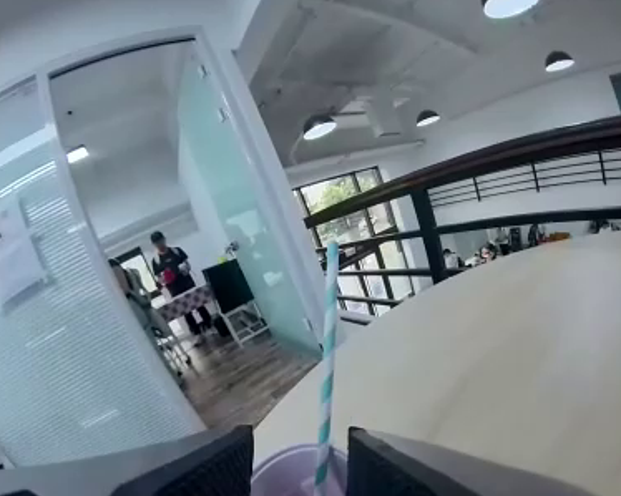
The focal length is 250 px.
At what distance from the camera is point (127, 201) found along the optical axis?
10.501ft

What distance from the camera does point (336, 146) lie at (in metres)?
4.818

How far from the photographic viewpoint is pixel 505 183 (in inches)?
192.69

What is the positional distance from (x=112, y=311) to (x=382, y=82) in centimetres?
555.2

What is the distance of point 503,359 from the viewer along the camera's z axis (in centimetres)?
19.9

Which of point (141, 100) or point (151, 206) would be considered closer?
point (141, 100)

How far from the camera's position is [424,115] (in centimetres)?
481.4

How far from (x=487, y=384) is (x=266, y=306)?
197.1cm

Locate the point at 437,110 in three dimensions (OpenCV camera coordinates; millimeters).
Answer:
(2984, -3364, 5475)

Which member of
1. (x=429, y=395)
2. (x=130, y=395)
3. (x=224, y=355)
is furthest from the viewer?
(x=224, y=355)

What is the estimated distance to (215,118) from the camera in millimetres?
1442

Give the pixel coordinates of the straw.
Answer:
(326, 352)

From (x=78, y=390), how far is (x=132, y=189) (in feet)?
10.634

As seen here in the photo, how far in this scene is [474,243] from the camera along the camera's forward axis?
7.154 m

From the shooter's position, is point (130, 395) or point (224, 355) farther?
point (224, 355)

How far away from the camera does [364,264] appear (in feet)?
20.067

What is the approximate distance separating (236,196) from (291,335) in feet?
3.655

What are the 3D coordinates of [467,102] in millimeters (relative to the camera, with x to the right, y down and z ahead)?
(3399, -3326, 4832)
